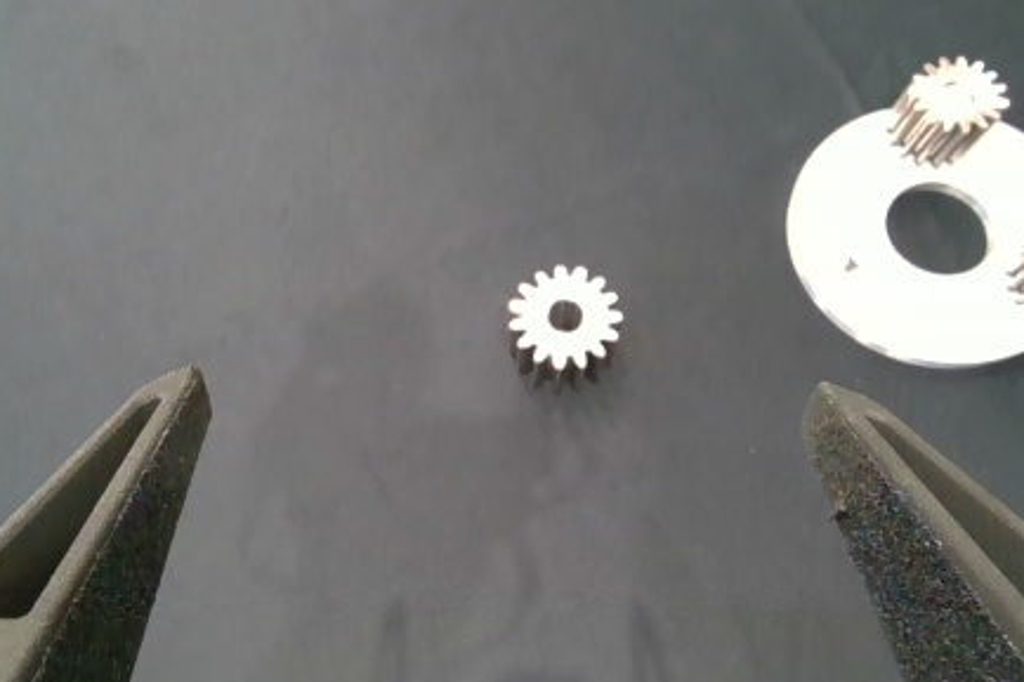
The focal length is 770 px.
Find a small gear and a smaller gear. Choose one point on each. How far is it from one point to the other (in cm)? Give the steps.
Small gear: pixel (567, 319), depth ≈ 36.4 cm
Smaller gear: pixel (949, 107), depth ≈ 36.0 cm
Offset across the image ≈ 20.8 cm
Depth offset = 36.4 - 36.0 = 0.4 cm
Straight-line distance = √(offset across the image² + depth offset²) = √(20.8² + 0.4²) = 20.8 cm
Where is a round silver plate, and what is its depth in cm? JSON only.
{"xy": [940, 319], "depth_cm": 35.9}
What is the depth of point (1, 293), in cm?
40.0
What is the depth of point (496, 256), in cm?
38.8
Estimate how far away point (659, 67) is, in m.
0.414
